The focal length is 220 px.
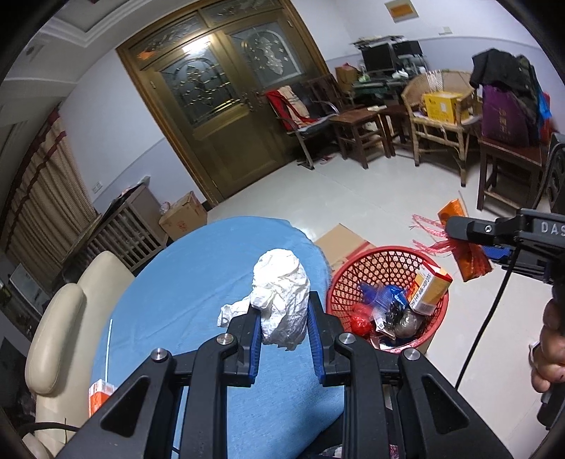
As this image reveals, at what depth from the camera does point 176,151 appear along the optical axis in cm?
228.3

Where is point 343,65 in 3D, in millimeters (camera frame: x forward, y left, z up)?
(2140, -846, 2433)

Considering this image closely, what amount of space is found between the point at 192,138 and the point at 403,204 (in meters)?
2.411

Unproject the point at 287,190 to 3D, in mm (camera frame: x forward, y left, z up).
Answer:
(2200, -59, 541)

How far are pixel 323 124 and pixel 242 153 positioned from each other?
1124 millimetres

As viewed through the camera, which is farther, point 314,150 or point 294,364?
point 314,150

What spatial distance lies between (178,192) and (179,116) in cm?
99.0

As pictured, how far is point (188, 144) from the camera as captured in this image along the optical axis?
233.6 cm

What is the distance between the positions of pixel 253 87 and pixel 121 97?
1712mm

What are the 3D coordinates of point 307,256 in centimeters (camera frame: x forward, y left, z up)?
(45.7, -5.5, -2.9)

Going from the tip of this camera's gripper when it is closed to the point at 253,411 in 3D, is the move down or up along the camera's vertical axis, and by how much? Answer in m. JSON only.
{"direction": "down", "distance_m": 0.222}

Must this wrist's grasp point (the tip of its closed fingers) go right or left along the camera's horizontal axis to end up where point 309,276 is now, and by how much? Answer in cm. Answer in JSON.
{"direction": "right", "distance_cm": 5.4}

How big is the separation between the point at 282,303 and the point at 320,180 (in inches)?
82.84

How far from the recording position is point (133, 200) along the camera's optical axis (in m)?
1.868

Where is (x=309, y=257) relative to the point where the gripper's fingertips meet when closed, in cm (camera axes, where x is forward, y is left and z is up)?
(32.1, -5.9, 0.3)

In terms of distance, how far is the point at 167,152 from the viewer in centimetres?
225.2

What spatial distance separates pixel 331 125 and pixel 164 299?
87.39 inches

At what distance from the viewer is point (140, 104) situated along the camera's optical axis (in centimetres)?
181.6

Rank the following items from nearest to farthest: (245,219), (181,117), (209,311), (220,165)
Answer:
1. (209,311)
2. (245,219)
3. (181,117)
4. (220,165)

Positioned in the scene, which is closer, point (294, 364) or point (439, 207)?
point (294, 364)

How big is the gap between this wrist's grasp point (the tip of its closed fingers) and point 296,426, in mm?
234

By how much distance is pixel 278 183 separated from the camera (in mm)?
2455

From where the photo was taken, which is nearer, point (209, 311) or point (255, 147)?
point (209, 311)

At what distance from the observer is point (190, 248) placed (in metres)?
0.745

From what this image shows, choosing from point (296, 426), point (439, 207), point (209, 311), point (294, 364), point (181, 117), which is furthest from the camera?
point (181, 117)

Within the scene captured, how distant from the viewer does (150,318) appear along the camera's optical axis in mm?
535

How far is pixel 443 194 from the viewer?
3.900 ft
